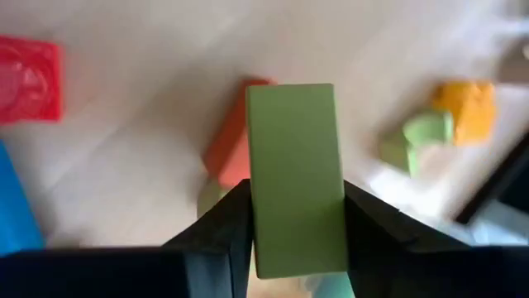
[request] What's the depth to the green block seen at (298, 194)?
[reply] About 85 mm
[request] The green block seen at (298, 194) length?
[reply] About 59 mm
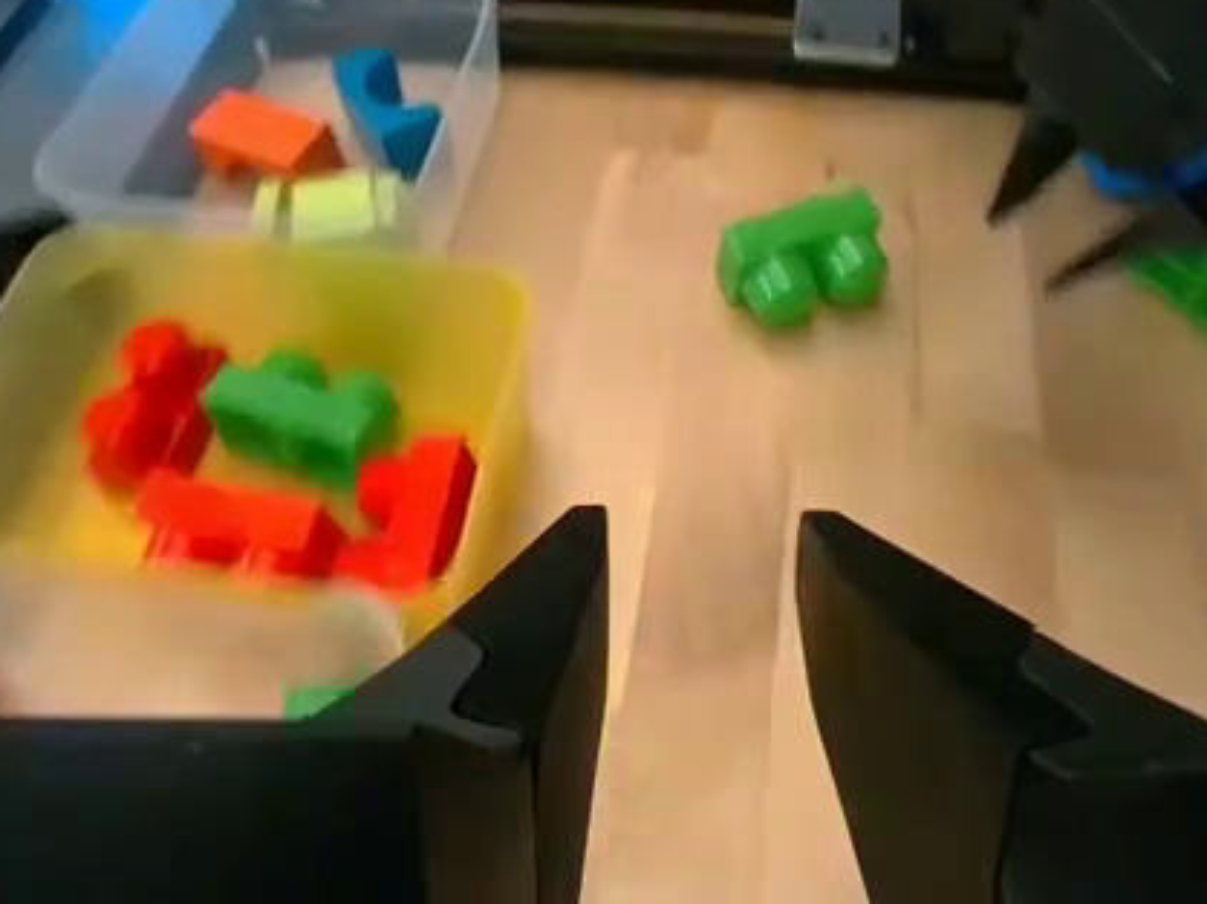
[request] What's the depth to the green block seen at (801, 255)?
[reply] About 372 mm
